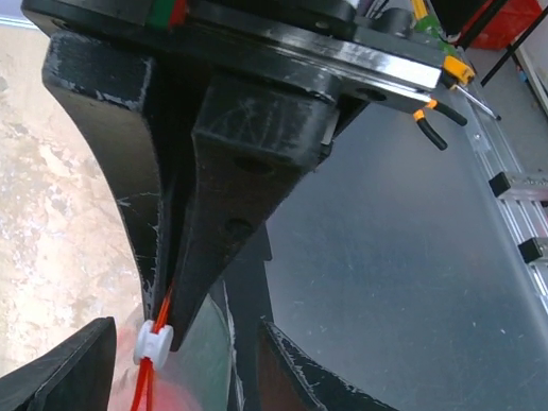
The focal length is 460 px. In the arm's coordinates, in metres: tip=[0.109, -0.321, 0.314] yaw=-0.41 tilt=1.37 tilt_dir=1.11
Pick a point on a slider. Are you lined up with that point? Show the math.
Slider: pixel (152, 342)
Spot straight below the gripper: (185, 329)
Error right in the picture ~ -0.009 m
Error up in the picture ~ 0.000 m
Picture right, in the arm's axes = (cos(yaw), sin(yaw)) = (cos(-0.41), sin(-0.41)) = (0.917, -0.399)
Picture up, in the arm's axes = (-sin(yaw), cos(yaw)) = (0.399, 0.917)
Move = error right * picture right + error up * picture up = -0.009 * (0.917, -0.399) + 0.000 * (0.399, 0.917) = (-0.008, 0.004) m
Target = tip + move = (0.109, -0.321) + (-0.008, 0.004) = (0.101, -0.317) m
Length of the move = sqrt((-0.008)**2 + 0.004**2) = 0.009 m
Lined up (within 0.02 m)? 0.009 < 0.02, so yes
